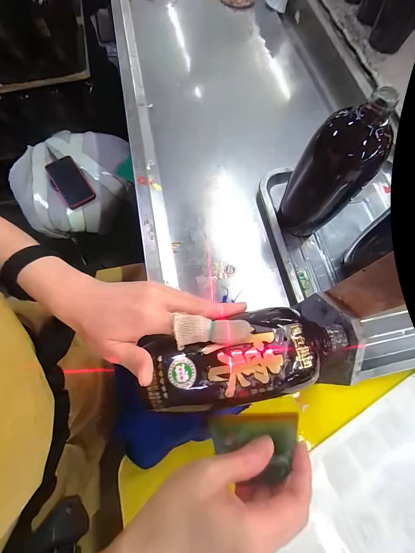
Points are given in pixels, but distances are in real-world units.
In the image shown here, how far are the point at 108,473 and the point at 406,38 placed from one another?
101.9 centimetres

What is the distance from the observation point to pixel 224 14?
721mm

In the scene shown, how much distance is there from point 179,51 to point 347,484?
3.910ft

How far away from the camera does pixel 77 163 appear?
76.9 centimetres

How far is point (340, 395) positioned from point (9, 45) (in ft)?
3.74

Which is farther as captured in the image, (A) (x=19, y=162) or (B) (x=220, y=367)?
(A) (x=19, y=162)

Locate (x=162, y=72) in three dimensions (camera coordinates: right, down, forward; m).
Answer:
(-0.167, -0.763, 0.938)

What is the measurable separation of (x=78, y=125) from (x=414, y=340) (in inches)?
46.22

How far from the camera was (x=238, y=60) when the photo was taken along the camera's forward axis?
2.814 feet

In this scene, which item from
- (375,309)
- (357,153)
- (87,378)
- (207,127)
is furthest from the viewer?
(207,127)

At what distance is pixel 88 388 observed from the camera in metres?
0.35

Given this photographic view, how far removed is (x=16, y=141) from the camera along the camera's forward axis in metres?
0.93

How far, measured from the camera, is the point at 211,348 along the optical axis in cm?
22.6

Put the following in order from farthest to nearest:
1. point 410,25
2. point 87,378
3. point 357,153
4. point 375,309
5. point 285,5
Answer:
1. point 285,5
2. point 410,25
3. point 87,378
4. point 357,153
5. point 375,309

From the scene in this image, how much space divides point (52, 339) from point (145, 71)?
1031 millimetres

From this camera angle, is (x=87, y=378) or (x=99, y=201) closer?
(x=87, y=378)

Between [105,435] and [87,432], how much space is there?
0.092 ft

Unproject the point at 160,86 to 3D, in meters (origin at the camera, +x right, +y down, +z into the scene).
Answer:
(-0.185, -0.755, 0.996)

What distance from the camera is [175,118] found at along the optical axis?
3.728ft

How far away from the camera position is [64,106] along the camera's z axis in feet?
2.87

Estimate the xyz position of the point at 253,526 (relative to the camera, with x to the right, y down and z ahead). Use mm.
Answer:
(33, 177, 178)

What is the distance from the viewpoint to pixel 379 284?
207 millimetres

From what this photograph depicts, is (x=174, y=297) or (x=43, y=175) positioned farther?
(x=43, y=175)
